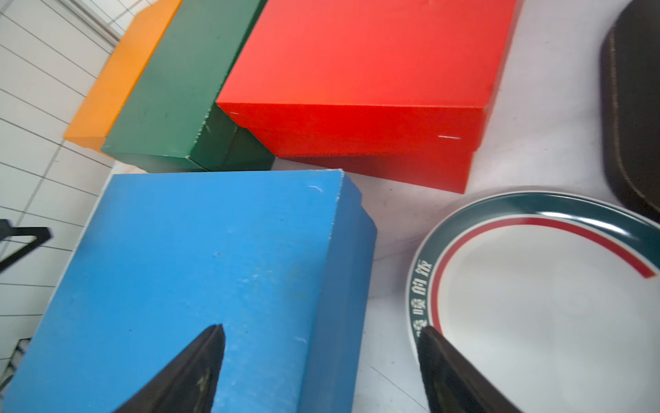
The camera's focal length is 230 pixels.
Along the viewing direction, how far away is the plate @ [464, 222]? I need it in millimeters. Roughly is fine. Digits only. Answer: 201
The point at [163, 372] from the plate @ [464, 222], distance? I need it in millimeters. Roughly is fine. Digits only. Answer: 218
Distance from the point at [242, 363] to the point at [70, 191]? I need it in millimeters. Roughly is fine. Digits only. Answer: 763
